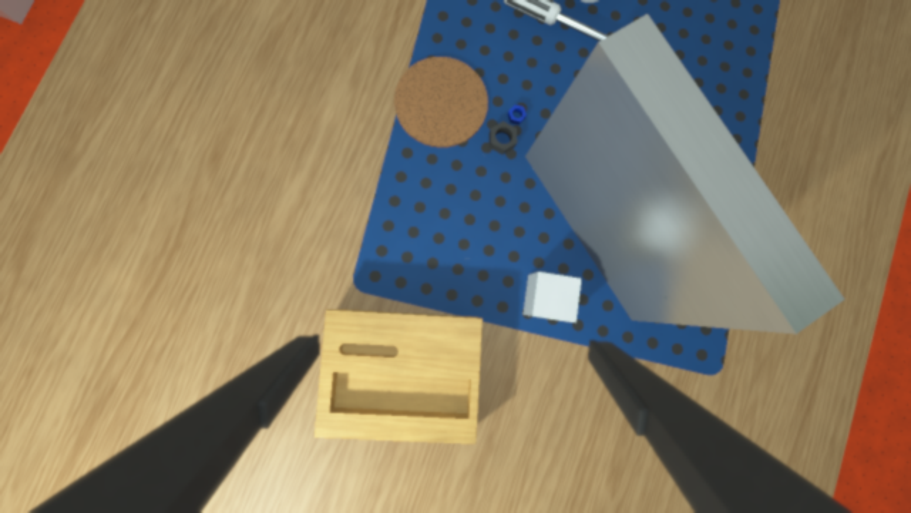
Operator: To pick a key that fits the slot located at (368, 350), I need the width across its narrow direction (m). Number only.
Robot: 0.01
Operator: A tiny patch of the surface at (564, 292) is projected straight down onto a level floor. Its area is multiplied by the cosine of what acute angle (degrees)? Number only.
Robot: 0
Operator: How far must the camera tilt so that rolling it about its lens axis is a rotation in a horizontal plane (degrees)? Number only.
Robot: 7
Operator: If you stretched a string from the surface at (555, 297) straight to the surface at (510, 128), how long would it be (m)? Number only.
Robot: 0.17
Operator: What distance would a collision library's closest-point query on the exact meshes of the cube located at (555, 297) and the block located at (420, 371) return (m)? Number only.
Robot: 0.05
